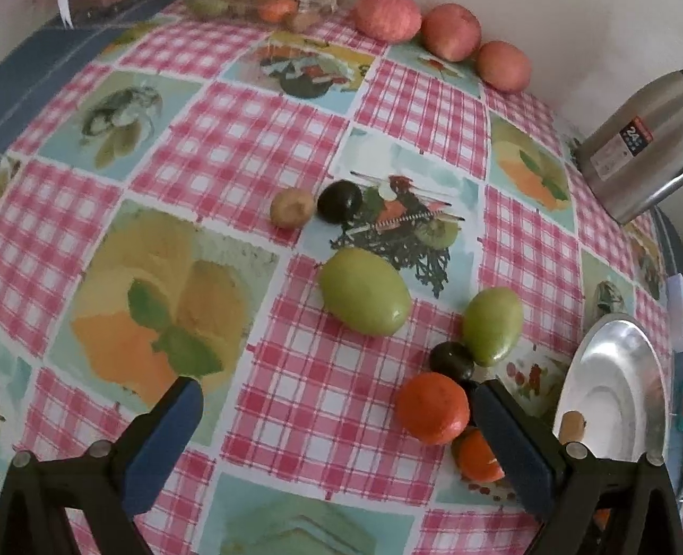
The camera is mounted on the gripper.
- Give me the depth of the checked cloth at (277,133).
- 22.2 cm
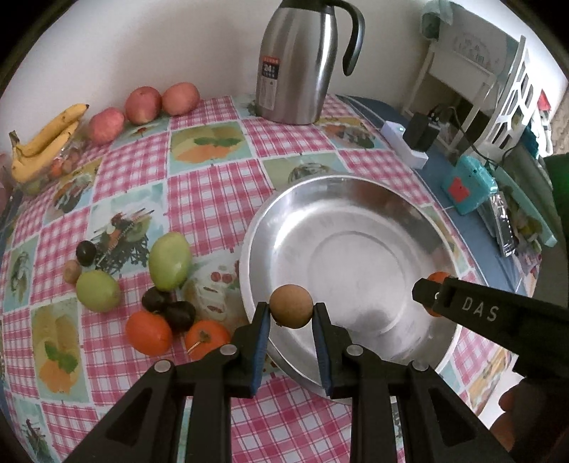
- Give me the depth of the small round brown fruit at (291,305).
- 11.1 cm
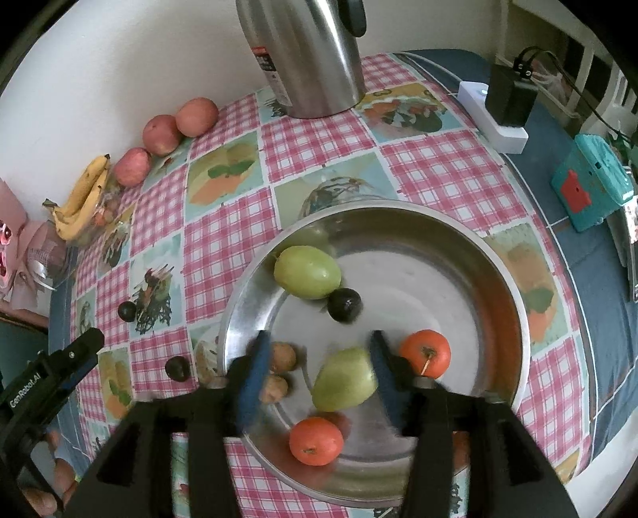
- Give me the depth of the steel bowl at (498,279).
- 14.3 cm
